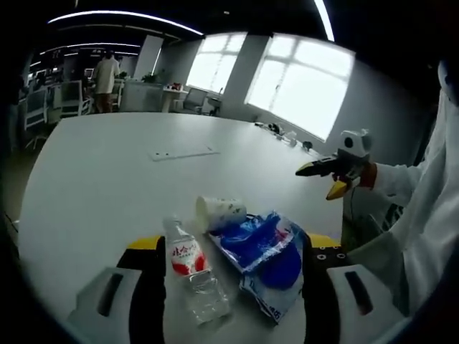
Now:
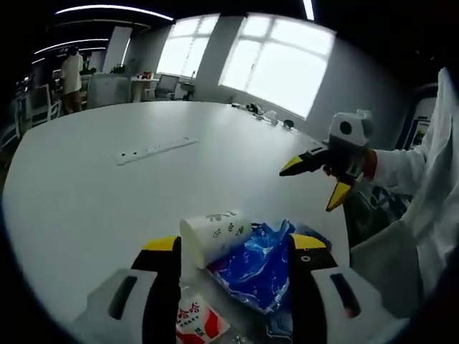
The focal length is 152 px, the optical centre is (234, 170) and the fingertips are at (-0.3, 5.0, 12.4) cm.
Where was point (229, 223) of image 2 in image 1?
[230, 203]
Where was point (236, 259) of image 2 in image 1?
[231, 231]
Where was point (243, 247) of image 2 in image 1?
[238, 226]
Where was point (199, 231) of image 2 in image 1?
[208, 203]
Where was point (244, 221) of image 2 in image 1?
[241, 206]
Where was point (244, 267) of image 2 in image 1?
[235, 235]
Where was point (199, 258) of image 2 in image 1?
[204, 223]
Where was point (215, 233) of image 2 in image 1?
[218, 207]
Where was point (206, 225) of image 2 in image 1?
[214, 201]
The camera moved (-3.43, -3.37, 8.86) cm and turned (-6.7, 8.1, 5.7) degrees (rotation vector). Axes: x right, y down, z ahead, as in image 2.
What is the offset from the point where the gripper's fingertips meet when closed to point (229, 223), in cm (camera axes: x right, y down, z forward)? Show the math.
In image 1: (230, 203)
Lens distortion: small
Without the rotation = (230, 203) rotated by (6.7, -8.1, -5.7) degrees = (211, 186)
Shift in y = 186 - 223 = -37 px
Pixels from centre = 186 - 170 = 16 px
Depth = (focal length × move down - pixels from centre × move ahead) / shift = (152 × (-3.37) - 16 × 8.86) / (-37) = (-512.24 - 141.76) / (-37) = -654 / (-37) = 17.7 cm
Right of the camera ≈ -0.6 cm
Down from the camera ≈ 6.4 cm
Offset = (right, down, depth) - fingertips = (-0.6, 6.4, 17.7) - (-0.3, 5.0, 12.4) = (-0.3, 1.4, 5.3) cm
Is that point where the fingertips would close? no
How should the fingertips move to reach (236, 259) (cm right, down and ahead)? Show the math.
In image 1: (231, 231)
Lens distortion: too large to triangulate
Estimated depth ≈ 16.9 cm
Right of the camera ≈ 0.3 cm
Down from the camera ≈ 11.3 cm
Offset = (right, down, depth) - fingertips = (0.3, 11.3, 16.9) - (-0.3, 5.0, 12.4) = (0.6, 6.3, 4.5) cm
Is that point where the fingertips would close? no
